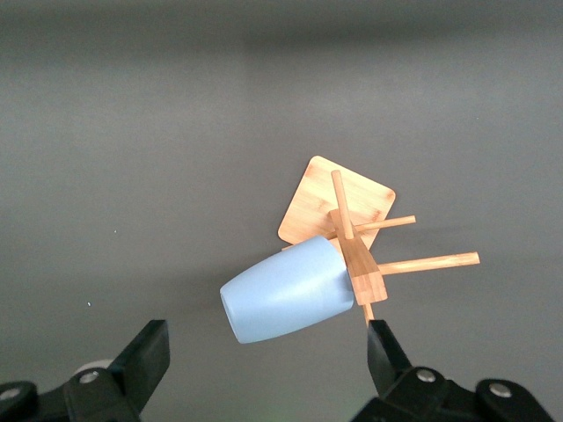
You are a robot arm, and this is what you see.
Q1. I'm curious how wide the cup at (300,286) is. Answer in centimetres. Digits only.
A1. 7.0

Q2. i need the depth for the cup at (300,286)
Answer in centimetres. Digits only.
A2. 29.2

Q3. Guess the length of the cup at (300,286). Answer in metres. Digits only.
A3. 0.109

